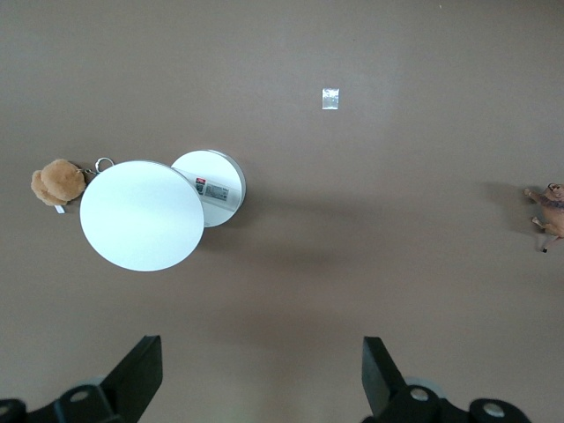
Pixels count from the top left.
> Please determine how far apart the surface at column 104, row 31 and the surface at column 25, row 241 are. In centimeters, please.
~37.3 centimeters
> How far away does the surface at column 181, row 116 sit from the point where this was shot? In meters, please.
Maybe 0.522 meters.
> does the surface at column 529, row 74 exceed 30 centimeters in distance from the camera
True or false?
true
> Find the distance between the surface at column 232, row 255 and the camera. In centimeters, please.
I'd say 57.3 centimeters.
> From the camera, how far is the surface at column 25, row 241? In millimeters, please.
Close to 580 millimeters.
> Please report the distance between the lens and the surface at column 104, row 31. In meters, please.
I'd estimate 0.496 meters.
